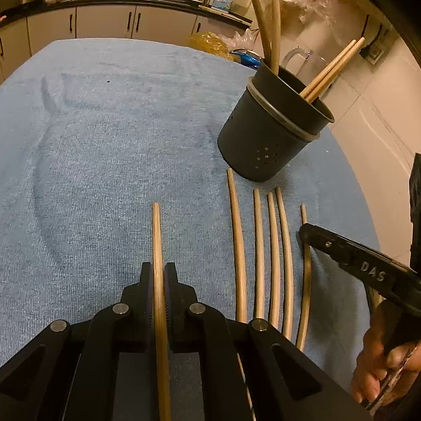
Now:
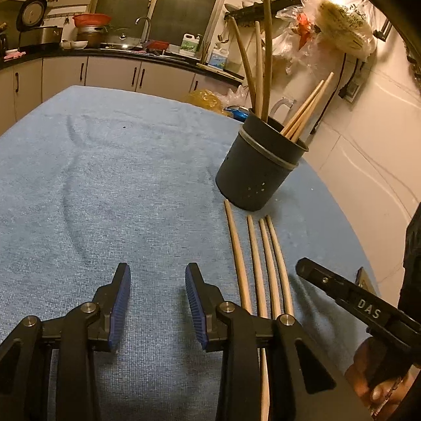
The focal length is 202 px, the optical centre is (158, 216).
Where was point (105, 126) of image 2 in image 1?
[85, 84]
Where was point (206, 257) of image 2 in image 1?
[198, 250]
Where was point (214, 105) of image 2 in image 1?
[219, 48]
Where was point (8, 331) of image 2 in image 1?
[0, 346]
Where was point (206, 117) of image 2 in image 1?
[208, 62]
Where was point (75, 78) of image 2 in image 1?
[65, 30]
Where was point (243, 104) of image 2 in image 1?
[251, 48]
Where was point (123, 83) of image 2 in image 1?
[118, 29]
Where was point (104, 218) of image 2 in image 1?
[78, 209]
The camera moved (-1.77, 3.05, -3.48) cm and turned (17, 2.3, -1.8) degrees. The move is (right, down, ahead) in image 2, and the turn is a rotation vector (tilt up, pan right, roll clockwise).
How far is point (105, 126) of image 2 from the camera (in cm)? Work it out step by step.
Match in image 1: (85, 84)
Lens distortion: too large to triangulate
Depth by eye ≈ 27.7 cm
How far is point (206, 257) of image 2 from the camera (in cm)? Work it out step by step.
Match in image 1: (198, 250)
Lens distortion: small
Corrected for the turn = (198, 250) rotated by (-17, -2.3, 1.8) degrees = (191, 318)
Shift in y = 318 − 257 = 61 px
Pixels from centre = 318 − 216 = 102 px
Depth = (focal length × move down − pixels from centre × move ahead) / shift = (202 × 3.05 − 102 × (-3.48)) / 61 = (616.1 − (-354.96)) / 61 = 971.06 / 61 = 15.9 cm
